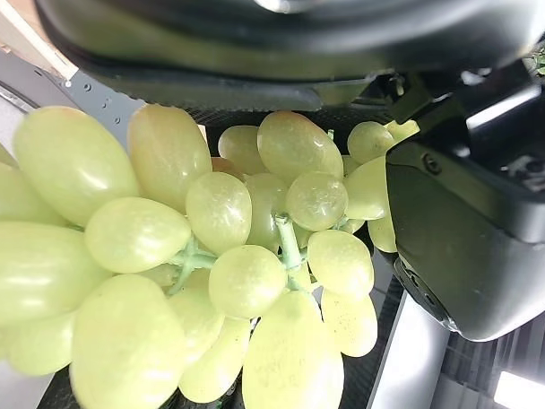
The surface at x=84, y=334 lies at roughly 6.7 centimetres from the camera.
The camera's distance to the surface at x=2, y=204 comes out to 6.7 centimetres.
The surface at x=174, y=126 is at a depth of 7.9 centimetres.
The depth of the surface at x=38, y=288 is 6.3 centimetres.
A string stretched from the surface at x=132, y=340 to the surface at x=84, y=334 would measure 1.3 centimetres.
Along the camera's viewing axis, the surface at x=501, y=313 is 6.6 centimetres out.
